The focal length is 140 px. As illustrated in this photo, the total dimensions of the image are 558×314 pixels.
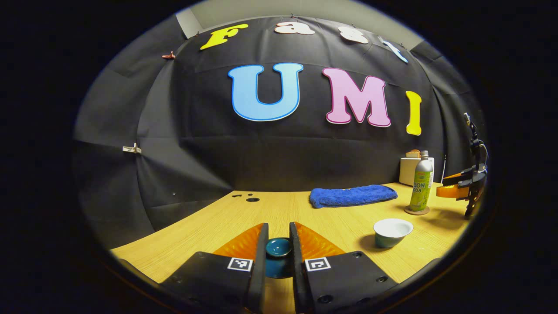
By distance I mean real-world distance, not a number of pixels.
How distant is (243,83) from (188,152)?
0.444 meters

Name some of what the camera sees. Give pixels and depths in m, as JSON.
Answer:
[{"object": "folded blue towel", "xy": [352, 196], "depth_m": 0.488}, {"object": "teal teacup lid", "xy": [277, 247], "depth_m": 0.098}]

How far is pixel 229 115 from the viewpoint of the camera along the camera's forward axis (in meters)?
0.561

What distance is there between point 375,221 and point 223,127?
2.252 ft

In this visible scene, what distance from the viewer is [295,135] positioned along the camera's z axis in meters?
0.601

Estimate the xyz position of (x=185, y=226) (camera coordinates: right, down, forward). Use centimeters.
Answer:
(-24.9, 19.6, 26.1)

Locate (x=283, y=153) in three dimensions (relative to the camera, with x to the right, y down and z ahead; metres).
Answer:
(0.005, -0.034, 0.626)

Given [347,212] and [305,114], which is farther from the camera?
[305,114]

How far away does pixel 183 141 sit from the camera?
21.71 inches

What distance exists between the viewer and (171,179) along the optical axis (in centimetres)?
48.3

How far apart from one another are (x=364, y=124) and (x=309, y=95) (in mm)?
308

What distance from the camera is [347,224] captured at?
0.311 m

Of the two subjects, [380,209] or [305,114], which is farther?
[305,114]

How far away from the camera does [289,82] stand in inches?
20.88

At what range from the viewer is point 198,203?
0.591 metres

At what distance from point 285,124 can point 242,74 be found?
33.8 cm

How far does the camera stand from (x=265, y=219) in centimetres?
38.1

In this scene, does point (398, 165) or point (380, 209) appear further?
point (398, 165)
